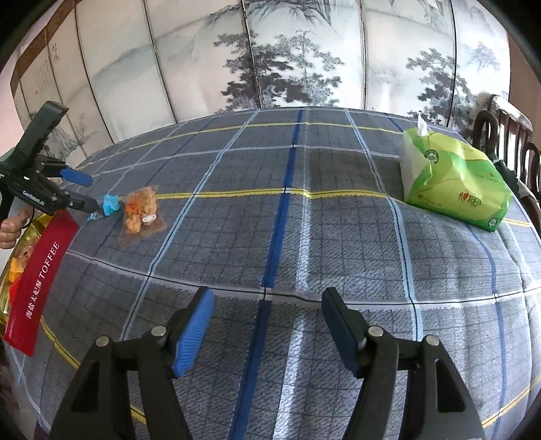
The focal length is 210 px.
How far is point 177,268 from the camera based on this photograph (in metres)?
0.156

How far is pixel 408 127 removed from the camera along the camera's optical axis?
0.313 m

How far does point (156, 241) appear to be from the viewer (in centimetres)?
18.2

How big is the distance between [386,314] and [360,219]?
0.270 feet

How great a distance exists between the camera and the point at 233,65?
67.0cm

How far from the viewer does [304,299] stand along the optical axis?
0.122 m

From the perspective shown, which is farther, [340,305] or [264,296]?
[264,296]

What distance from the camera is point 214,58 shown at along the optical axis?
64.9 cm

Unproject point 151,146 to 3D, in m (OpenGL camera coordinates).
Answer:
(-0.263, 0.200, -0.392)

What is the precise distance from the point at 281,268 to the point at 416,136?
18.7 cm

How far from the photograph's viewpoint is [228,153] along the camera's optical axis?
0.282m

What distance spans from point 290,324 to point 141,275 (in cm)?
13.2

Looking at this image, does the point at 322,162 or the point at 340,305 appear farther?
the point at 322,162

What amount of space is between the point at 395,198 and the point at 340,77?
33.15 inches

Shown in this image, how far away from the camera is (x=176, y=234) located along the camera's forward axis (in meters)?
0.184

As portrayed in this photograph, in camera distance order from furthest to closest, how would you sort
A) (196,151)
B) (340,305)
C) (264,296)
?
(196,151) → (264,296) → (340,305)

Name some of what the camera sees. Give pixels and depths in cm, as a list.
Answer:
- checked bench [338, 237]: 15.4 cm

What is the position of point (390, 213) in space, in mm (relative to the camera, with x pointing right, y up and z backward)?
(108, 18, -158)
